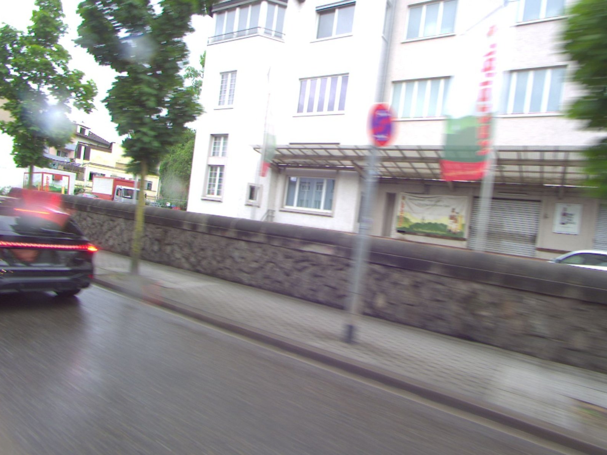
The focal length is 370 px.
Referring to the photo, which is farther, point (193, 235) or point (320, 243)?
point (193, 235)

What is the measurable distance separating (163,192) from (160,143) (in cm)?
5771

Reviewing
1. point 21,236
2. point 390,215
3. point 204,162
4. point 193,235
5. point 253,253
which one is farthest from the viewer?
point 204,162

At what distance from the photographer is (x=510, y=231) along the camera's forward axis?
17.3 m

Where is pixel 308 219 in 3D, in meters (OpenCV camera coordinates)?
(0.31, -0.44, 21.45)

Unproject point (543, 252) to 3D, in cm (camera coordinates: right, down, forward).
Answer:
(1068, 106, 1609)

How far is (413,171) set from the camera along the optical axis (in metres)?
18.3

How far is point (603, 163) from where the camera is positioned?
13.1ft

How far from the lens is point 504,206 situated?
57.5 ft

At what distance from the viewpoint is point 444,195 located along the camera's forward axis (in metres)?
18.7

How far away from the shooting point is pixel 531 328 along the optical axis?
5.40 m

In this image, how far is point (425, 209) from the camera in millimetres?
19196

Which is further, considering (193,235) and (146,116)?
(193,235)

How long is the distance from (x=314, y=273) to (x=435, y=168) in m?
11.8

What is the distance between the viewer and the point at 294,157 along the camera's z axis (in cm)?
2006

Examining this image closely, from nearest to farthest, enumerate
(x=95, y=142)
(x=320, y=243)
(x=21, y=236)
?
(x=21, y=236)
(x=320, y=243)
(x=95, y=142)

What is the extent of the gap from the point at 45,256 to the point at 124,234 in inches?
269

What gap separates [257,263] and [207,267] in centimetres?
165

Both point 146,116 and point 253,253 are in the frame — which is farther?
point 253,253

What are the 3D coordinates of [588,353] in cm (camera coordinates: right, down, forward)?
(402, 171, 502)

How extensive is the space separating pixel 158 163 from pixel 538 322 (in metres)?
7.65

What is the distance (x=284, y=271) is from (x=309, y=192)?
47.3ft

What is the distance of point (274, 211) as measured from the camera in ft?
74.9
